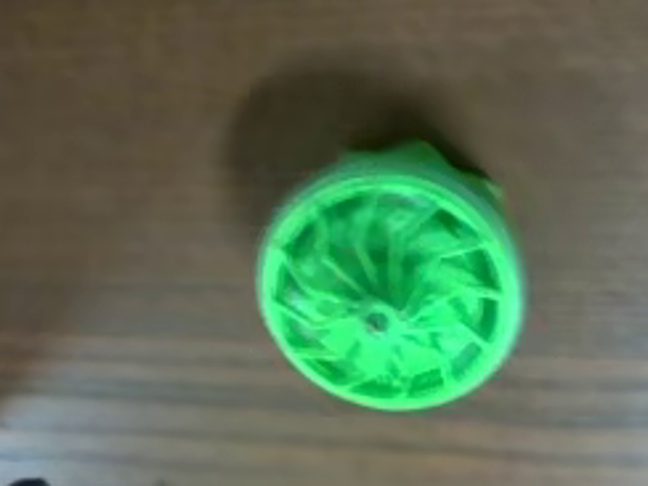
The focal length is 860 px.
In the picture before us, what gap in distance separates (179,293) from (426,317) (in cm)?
6.7

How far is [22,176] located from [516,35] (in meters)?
0.116

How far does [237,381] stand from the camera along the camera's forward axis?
0.211 metres

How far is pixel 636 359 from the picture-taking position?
187mm

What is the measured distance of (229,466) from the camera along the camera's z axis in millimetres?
221

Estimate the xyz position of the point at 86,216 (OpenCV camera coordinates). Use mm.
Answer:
(-54, -6, 204)

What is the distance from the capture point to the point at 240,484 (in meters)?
0.222

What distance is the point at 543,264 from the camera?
0.604 ft

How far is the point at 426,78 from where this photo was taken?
6.91 inches

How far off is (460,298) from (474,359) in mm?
13

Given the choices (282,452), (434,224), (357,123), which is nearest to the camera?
(434,224)

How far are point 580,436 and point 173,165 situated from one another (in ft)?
0.366

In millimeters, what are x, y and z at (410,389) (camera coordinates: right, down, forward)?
(18, 29, 172)

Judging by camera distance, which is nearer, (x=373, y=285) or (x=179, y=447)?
(x=373, y=285)

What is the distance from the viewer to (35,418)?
228 millimetres

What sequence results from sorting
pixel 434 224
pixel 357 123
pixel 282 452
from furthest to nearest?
pixel 282 452, pixel 357 123, pixel 434 224

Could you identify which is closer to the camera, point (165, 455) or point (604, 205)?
point (604, 205)

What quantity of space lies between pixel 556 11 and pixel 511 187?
3.7 centimetres

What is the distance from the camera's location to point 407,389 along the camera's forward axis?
17.2cm

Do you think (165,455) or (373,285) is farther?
(165,455)

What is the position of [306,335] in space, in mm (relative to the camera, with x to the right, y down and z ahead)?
(-3, 18, 173)

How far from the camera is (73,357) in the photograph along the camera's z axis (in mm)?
219

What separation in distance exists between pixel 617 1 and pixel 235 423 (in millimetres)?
132
